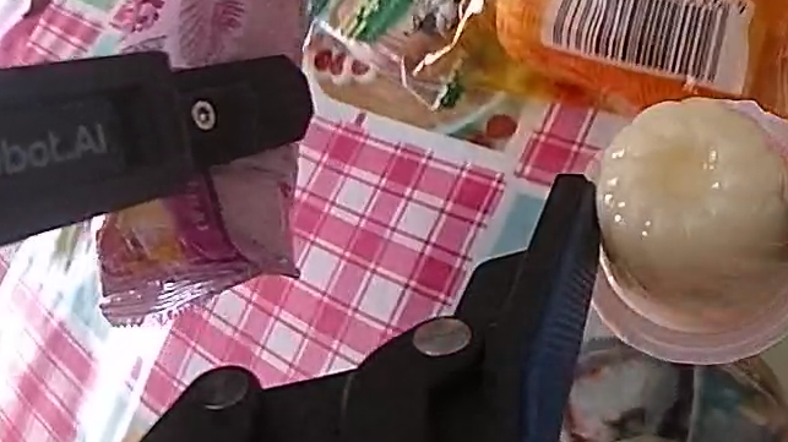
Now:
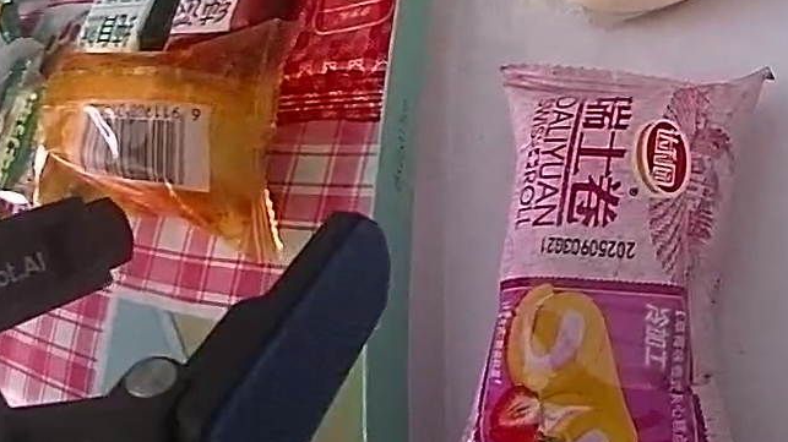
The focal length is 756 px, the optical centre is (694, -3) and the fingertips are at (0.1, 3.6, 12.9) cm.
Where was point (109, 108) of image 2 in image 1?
out of view
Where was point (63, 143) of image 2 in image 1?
[530, 4]
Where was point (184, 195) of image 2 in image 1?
[703, 93]
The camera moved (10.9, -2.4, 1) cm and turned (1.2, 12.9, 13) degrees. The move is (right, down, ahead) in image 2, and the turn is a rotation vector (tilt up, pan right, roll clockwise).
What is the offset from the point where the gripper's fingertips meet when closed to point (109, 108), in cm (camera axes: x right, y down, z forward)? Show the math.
Match in image 1: out of view, so can't triangulate
Estimated depth: about 17.0 cm
Right of the camera: about -17.1 cm
Down from the camera: about 3.2 cm
From the fingertips = (right, down, depth) - fingertips = (-17.1, 3.2, 17.0) - (0.1, 3.6, 12.9) = (-17.2, -0.4, 4.1) cm
Between the fingers? no
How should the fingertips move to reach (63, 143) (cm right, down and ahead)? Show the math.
Match in image 1: (530, 4)
Lens distortion: too large to triangulate
Estimated depth: about 16.8 cm
Right of the camera: about -19.4 cm
Down from the camera: about 4.5 cm
From the fingertips = (right, down, depth) - fingertips = (-19.4, 4.5, 16.8) - (0.1, 3.6, 12.9) = (-19.5, 0.9, 3.9) cm
Between the fingers? no
